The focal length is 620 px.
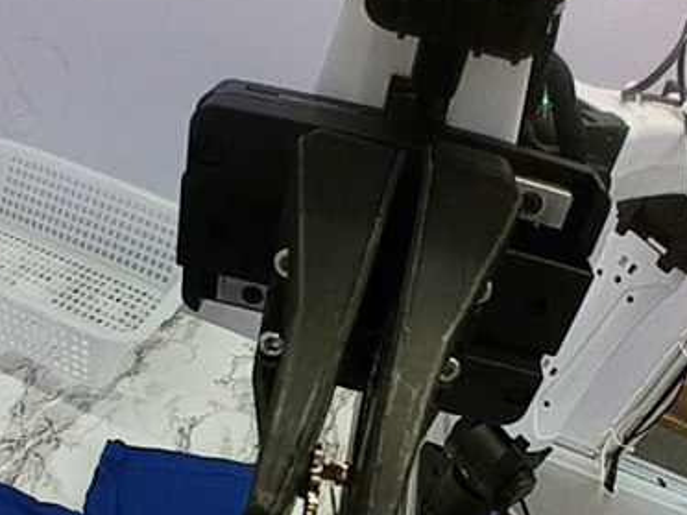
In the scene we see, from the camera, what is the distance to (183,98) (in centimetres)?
66.1

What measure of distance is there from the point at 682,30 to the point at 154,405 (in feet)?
2.14

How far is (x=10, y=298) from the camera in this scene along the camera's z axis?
0.47 meters

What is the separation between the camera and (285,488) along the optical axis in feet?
0.26

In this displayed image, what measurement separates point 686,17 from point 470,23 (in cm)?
58.4

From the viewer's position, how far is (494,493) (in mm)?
502

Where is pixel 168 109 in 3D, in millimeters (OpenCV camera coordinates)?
(-193, -168, 670)

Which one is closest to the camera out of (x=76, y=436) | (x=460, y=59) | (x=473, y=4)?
(x=473, y=4)

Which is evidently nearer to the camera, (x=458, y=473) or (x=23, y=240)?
(x=458, y=473)

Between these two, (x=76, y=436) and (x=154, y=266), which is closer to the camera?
(x=76, y=436)

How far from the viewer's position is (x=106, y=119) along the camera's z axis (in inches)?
26.81

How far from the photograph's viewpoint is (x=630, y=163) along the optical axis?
30.4 cm

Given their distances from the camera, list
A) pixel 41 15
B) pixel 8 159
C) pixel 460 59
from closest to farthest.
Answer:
pixel 460 59, pixel 41 15, pixel 8 159

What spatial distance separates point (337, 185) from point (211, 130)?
1.41 inches

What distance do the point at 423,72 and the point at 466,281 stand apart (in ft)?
0.17

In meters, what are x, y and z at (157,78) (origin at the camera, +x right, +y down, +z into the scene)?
(-0.202, -0.202, 0.654)

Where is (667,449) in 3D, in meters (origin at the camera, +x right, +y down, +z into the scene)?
(1.471, 0.819, 2.452)

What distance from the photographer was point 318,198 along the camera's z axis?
0.11 metres

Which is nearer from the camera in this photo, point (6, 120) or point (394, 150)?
point (394, 150)

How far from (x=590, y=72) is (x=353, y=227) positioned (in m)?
0.57

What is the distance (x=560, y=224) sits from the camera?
0.14m

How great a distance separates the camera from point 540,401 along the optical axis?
0.48 m
